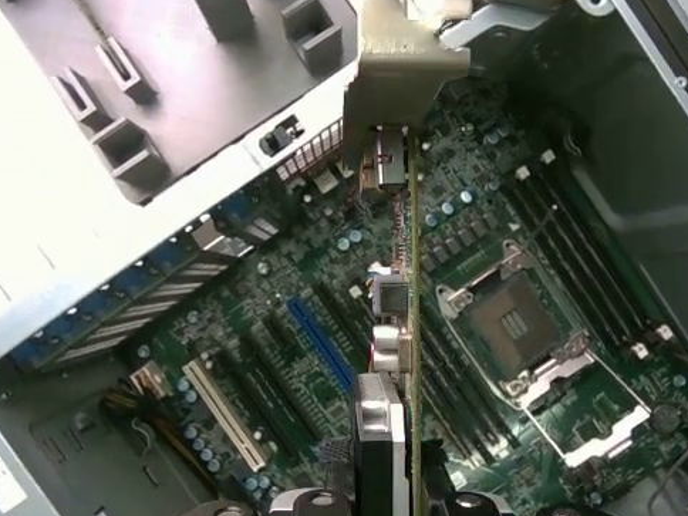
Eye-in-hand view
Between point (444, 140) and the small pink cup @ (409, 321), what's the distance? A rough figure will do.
I can't find the small pink cup in this picture.

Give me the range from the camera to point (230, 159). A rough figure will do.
24 centimetres.

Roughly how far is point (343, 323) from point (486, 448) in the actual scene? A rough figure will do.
13 centimetres.

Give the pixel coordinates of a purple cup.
I can't find the purple cup in this picture.

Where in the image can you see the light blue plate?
I don't see any light blue plate in this image.

